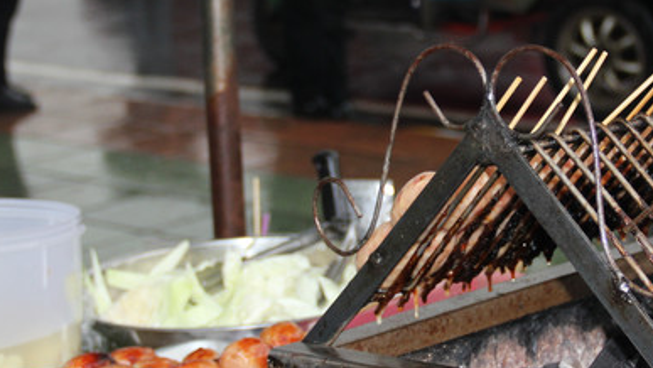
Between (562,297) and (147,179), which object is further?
(147,179)

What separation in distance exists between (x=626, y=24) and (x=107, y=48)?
209 inches

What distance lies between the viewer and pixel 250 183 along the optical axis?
7.49 m

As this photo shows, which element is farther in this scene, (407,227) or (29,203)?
(29,203)

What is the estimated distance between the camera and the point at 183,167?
8.03 m

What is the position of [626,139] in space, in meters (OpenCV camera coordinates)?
(0.52, -0.08, 2.28)

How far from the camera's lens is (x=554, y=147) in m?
2.13

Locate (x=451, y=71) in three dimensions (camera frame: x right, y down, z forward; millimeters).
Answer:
(954, -858, 10138)

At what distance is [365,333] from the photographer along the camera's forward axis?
2378 millimetres

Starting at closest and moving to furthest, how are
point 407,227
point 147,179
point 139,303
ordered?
point 407,227 < point 139,303 < point 147,179

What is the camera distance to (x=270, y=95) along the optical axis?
989 centimetres

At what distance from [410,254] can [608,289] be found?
0.42 m

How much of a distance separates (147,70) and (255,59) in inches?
35.1

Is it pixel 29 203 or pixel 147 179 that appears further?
pixel 147 179

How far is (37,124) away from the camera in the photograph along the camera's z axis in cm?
939

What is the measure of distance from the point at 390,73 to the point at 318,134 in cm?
199

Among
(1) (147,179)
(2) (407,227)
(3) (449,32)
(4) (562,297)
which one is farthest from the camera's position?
(3) (449,32)

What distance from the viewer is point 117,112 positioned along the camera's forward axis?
9.67 meters

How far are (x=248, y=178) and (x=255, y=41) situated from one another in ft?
15.3

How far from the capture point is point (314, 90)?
905cm

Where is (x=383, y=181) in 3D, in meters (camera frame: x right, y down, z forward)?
(0.09, 0.00, 2.11)

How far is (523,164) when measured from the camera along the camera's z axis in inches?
78.1

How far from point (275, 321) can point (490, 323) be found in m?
0.68
